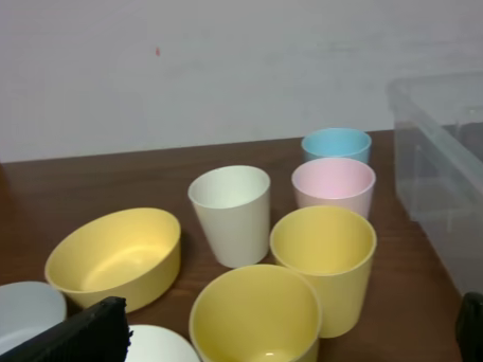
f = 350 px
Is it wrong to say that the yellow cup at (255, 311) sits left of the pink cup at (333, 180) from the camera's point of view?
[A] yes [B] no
B
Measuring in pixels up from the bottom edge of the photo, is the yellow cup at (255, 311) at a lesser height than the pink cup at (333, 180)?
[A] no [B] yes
B
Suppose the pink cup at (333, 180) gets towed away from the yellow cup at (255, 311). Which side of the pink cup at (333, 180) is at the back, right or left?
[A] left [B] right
A
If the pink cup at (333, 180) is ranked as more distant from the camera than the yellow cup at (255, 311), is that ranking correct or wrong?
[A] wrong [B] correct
B
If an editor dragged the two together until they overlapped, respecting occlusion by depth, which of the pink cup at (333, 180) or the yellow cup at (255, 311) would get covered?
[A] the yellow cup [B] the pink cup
B
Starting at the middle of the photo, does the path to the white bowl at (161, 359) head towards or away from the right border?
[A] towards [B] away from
B
